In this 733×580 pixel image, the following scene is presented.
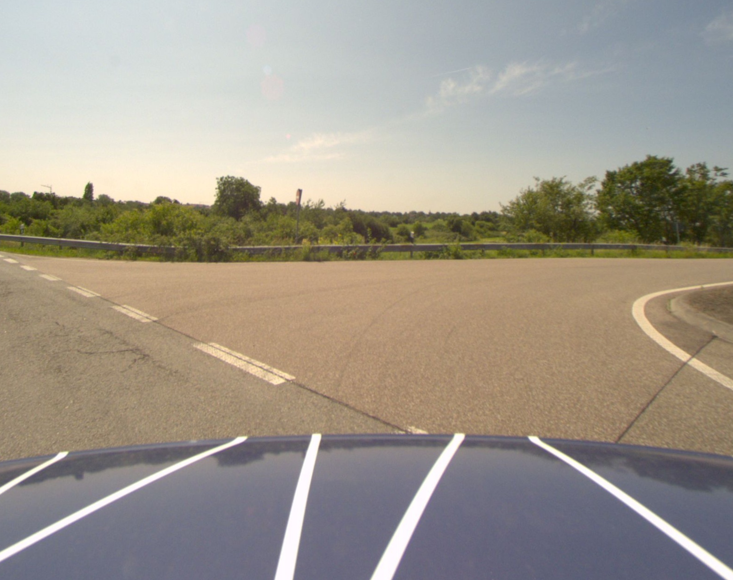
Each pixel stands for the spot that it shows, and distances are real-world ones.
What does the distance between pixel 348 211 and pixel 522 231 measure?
5022 centimetres

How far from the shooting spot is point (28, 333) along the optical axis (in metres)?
5.81

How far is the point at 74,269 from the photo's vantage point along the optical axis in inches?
506

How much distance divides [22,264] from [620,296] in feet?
60.0

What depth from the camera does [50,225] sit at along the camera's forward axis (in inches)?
1173

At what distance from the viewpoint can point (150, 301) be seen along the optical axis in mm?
8207

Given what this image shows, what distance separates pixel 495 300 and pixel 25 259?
17526mm

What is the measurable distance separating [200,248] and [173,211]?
689cm

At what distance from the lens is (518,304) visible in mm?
9017

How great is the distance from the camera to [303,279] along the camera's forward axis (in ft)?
38.6

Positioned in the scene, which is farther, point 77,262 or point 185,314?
point 77,262

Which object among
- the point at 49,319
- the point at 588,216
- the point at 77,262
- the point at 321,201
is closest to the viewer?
the point at 49,319

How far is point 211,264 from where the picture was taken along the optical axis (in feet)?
47.8

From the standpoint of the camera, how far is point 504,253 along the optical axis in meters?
20.3

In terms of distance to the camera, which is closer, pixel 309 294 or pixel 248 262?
pixel 309 294

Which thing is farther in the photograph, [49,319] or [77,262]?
[77,262]

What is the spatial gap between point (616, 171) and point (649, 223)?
519cm

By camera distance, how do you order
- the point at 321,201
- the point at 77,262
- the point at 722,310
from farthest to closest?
1. the point at 321,201
2. the point at 77,262
3. the point at 722,310

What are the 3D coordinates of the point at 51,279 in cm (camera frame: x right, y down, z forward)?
(-881, -26, 1092)

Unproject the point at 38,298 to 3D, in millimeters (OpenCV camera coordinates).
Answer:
(-6895, 210, 8219)

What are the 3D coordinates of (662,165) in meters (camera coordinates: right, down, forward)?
(24.30, -10.61, 37.21)

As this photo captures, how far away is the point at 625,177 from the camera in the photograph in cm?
3770

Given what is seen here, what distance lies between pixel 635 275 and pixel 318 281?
10103 mm
